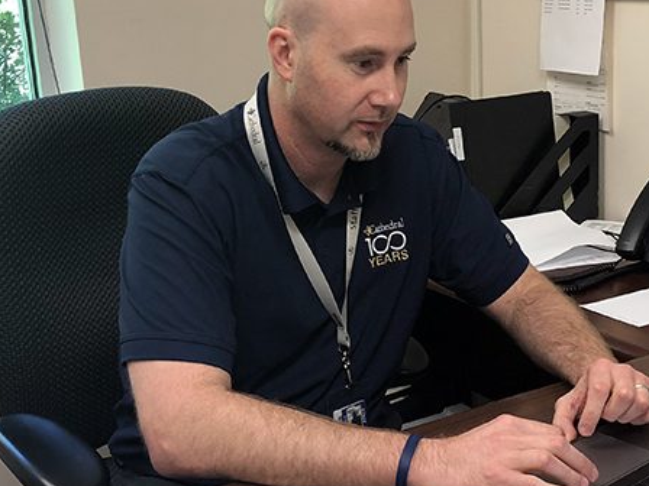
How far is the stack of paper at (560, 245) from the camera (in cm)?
208.8
